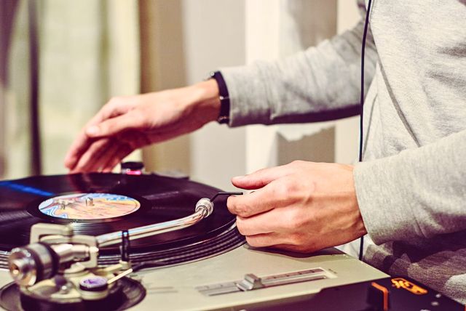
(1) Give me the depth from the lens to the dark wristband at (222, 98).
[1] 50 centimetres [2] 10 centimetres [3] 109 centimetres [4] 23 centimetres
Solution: 3
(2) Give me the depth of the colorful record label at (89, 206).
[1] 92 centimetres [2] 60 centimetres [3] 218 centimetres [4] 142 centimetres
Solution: 1
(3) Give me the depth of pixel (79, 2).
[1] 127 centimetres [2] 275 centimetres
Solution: 1
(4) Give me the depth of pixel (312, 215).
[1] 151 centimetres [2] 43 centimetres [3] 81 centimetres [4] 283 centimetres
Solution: 3
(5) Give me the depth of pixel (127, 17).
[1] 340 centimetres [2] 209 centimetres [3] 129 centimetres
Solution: 3
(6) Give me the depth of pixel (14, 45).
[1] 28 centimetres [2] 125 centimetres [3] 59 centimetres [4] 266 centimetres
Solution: 2
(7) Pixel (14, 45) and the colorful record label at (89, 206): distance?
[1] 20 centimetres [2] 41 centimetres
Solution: 2
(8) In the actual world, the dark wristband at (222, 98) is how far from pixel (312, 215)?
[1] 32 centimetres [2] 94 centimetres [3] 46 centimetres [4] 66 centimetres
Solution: 1
